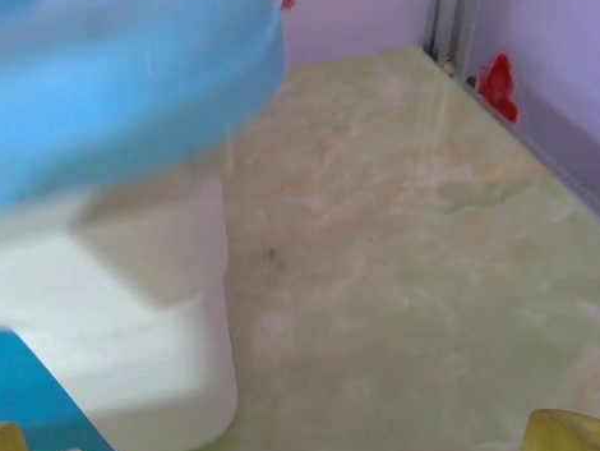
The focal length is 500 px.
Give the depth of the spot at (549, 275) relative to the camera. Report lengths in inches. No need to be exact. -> ~11 in
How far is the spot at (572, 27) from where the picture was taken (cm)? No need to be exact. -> ~37 cm
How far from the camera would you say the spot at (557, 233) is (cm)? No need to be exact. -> ~29 cm
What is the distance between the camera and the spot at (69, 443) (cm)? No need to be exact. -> ~16 cm
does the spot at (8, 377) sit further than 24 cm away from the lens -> no
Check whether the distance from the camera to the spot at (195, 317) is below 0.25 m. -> yes
